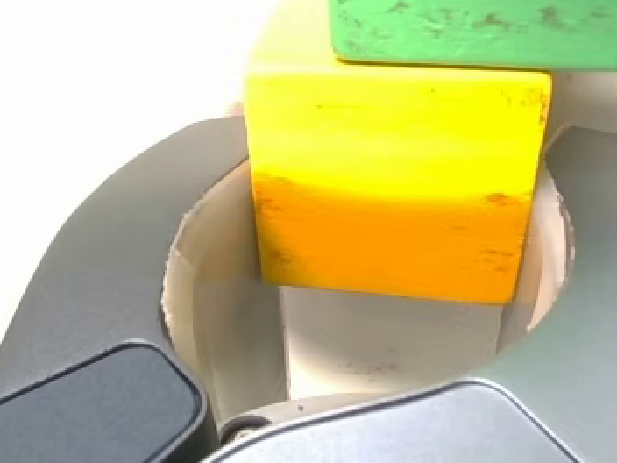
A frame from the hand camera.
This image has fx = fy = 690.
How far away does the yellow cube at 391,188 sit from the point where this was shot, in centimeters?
9.6 centimeters
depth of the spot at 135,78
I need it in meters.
0.142 meters
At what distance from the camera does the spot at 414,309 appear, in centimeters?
16.7 centimeters
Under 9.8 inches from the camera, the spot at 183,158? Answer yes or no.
yes
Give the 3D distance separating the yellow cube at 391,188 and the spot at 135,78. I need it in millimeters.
72 millimeters
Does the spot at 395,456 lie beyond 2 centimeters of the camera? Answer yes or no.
yes
